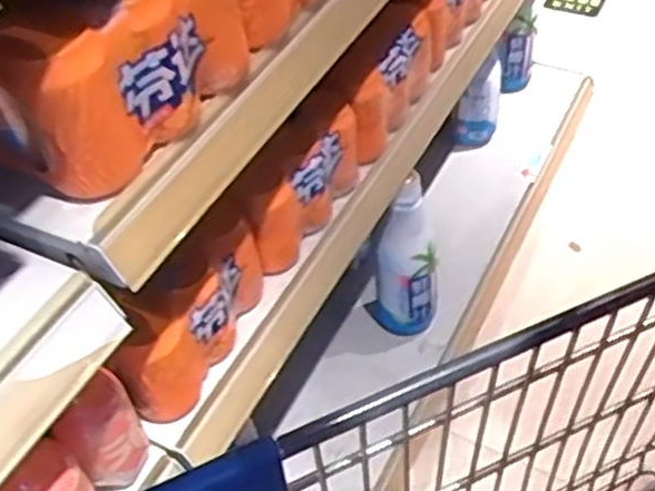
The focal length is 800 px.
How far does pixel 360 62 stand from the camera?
34.19 inches

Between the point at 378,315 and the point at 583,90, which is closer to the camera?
the point at 378,315

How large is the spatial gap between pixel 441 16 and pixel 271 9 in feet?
1.49

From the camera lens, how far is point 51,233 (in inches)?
21.99

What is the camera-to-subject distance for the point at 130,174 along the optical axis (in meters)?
0.57

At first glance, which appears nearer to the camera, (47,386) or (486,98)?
(47,386)

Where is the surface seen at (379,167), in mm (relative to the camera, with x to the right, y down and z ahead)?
(63, -94, 971)

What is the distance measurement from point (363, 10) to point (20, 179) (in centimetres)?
35.1

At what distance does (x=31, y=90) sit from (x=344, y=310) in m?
0.82

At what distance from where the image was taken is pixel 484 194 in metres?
1.47

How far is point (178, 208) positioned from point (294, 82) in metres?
0.17

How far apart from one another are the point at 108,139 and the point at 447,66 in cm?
66.8

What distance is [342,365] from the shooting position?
1263 millimetres

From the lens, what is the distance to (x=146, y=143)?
0.57 metres

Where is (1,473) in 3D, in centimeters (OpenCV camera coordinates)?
(-19.9, 13.9, 49.6)

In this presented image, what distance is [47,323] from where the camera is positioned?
0.52 metres

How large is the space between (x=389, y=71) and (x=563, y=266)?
76.6 cm

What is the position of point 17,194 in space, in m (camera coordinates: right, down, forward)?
(-0.222, -0.037, 0.580)

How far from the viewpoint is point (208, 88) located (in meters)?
0.61

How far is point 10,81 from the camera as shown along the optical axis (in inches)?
20.02

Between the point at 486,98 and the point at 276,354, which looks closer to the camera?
the point at 276,354

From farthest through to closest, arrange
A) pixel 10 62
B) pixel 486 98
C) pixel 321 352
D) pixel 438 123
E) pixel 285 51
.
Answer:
pixel 486 98 → pixel 321 352 → pixel 438 123 → pixel 285 51 → pixel 10 62

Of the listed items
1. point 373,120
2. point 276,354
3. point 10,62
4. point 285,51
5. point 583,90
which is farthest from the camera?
point 583,90
